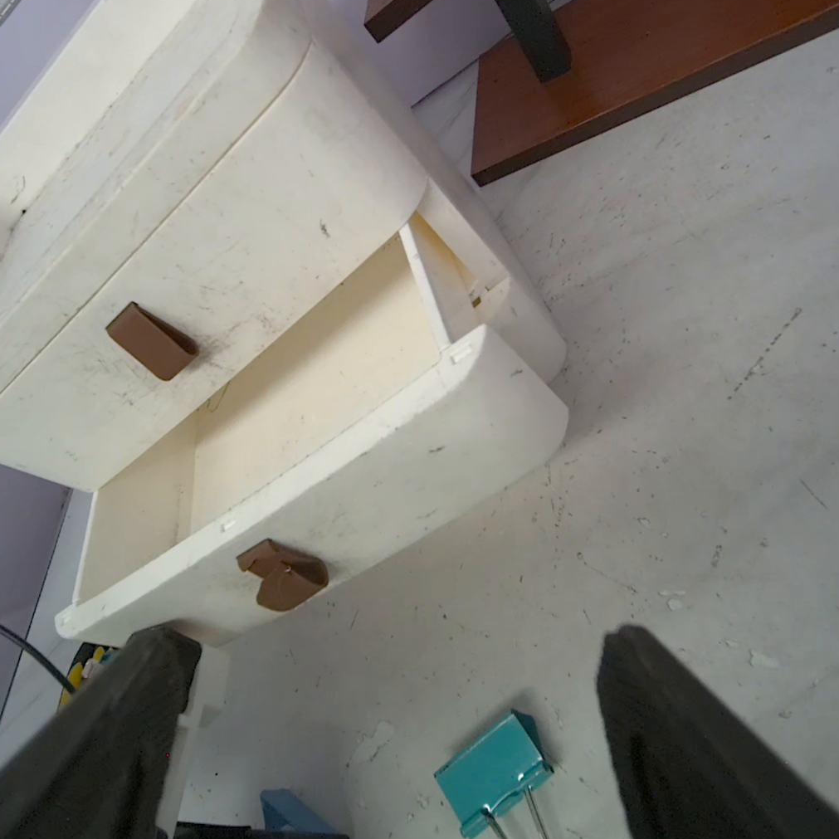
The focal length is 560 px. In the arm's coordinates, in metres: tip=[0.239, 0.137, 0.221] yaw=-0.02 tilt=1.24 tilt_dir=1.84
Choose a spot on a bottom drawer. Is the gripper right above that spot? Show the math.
Bottom drawer: pixel (372, 426)
Where the gripper would land: (717, 754)
Gap right in the image ≈ -0.061 m
Gap up in the image ≈ 0.095 m
Image right, in the arm's axes = (cos(yaw), sin(yaw)) = (cos(-0.02), sin(-0.02)) = (1.000, -0.020)
Image up, in the arm's axes = (-sin(yaw), cos(yaw)) = (0.020, 1.000)
Move = gap right × image right + gap up × image up = -0.061 × (1.000, -0.020) + 0.095 × (0.020, 1.000) = (-0.059, 0.096) m
Goal = tip + move = (0.239, 0.137) + (-0.059, 0.096) = (0.180, 0.233) m
Distance to move = √((-0.059)² + 0.096²) = 0.113 m
Lined up (within 0.02 m)? 0.113 ≥ 0.02, so no
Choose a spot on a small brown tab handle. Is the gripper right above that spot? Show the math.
Small brown tab handle: pixel (289, 572)
Where the gripper would land: (717, 754)
Gap right in the image ≈ -0.127 m
Gap up in the image ≈ 0.060 m
Image right, in the arm's axes = (cos(yaw), sin(yaw)) = (cos(-0.02), sin(-0.02)) = (1.000, -0.020)
Image up, in the arm's axes = (-sin(yaw), cos(yaw)) = (0.020, 1.000)
Move = gap right × image right + gap up × image up = -0.127 × (1.000, -0.020) + 0.060 × (0.020, 1.000) = (-0.126, 0.063) m
Goal = tip + move = (0.239, 0.137) + (-0.126, 0.063) = (0.113, 0.200) m
Distance to move = √((-0.126)² + 0.063²) = 0.141 m
Lined up (within 0.02 m)? 0.141 ≥ 0.02, so no
